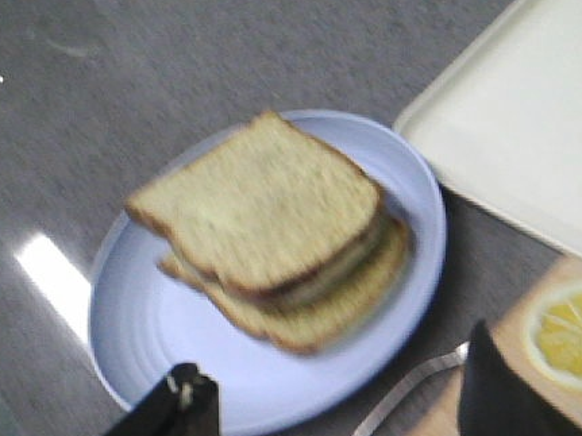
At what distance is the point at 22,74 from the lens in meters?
0.669

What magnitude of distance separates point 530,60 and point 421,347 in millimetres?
211

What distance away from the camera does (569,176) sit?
37.5 cm

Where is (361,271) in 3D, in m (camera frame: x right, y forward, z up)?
(0.039, 0.363, -0.030)

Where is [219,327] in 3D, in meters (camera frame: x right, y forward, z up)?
(-0.043, 0.406, -0.067)

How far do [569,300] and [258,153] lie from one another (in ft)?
0.644

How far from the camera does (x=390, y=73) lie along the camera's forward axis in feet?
1.563

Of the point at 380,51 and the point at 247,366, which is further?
the point at 380,51

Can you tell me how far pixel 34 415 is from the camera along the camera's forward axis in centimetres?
42.3

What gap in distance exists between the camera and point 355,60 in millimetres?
499

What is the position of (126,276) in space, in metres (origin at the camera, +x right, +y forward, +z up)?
(-0.108, 0.441, -0.038)

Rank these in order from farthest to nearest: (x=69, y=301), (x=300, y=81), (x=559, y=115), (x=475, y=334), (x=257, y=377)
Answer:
(x=300, y=81) → (x=69, y=301) → (x=559, y=115) → (x=257, y=377) → (x=475, y=334)

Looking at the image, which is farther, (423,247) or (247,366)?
(247,366)

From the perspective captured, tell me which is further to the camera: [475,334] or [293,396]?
[293,396]

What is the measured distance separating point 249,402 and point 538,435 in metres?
0.298

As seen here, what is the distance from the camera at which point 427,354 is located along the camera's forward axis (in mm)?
350

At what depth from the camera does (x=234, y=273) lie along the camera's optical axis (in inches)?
13.58

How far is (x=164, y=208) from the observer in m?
0.396

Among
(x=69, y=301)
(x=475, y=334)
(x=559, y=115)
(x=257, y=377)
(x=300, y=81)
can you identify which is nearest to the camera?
(x=475, y=334)

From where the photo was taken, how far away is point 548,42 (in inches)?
17.24

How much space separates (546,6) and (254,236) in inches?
10.60

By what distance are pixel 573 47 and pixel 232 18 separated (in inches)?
11.50

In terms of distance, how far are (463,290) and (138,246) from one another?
21.7cm
